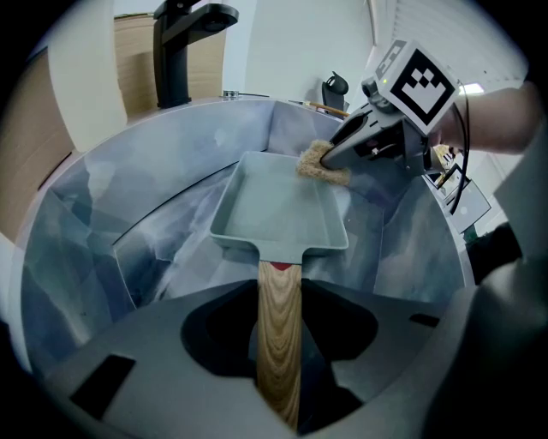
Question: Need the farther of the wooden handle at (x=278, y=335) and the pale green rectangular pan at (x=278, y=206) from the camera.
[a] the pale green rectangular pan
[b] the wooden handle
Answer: a

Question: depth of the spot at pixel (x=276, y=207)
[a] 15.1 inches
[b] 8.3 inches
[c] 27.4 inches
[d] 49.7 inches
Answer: b

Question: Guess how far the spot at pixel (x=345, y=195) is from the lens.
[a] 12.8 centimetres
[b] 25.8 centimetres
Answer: b

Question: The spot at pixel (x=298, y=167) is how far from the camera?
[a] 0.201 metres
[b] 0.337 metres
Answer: a

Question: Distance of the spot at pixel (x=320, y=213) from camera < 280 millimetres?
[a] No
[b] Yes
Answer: b

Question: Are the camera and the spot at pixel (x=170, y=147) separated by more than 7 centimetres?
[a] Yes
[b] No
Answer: a

